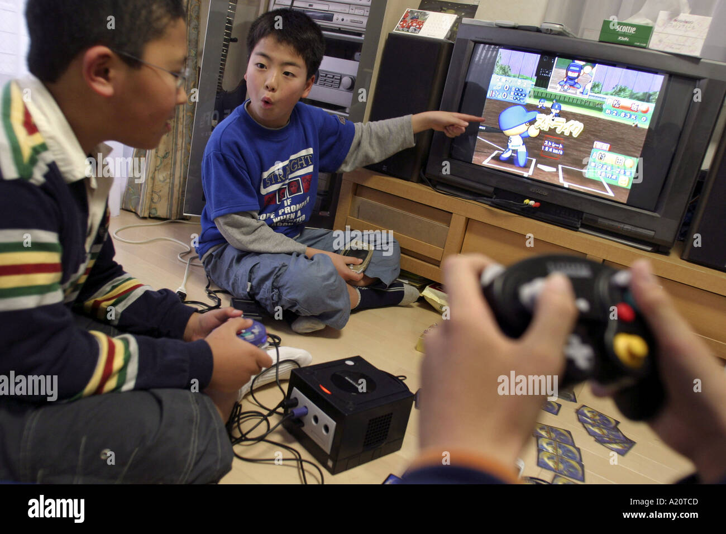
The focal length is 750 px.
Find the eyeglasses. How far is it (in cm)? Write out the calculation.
Position in the image: (176, 75)
Edges: (110, 48), (186, 79)
Size in pixels = √((186 − 110)² + (79 − 48)²) = 82 px
True size ≈ 11.0 cm
Distance = focal length × true size ÷ size in pixels = 750 × 11.0 ÷ 82 = 100.6 cm
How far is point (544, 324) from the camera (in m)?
0.584
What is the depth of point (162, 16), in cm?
96.2
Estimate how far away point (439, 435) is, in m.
0.594
